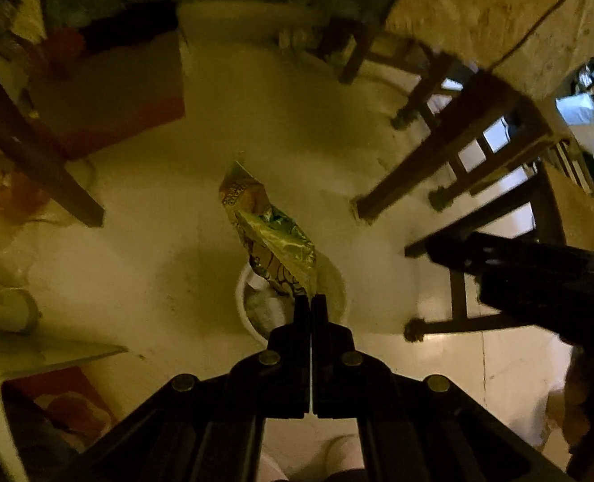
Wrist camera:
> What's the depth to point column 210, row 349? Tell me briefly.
Its depth is about 0.470 meters.
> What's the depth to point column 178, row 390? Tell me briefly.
Its depth is about 0.064 meters.
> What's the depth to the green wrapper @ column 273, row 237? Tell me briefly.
Its depth is about 0.113 meters.
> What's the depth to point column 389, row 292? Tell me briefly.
Its depth is about 0.616 meters.
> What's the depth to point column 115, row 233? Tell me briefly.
Its depth is about 0.474 meters.
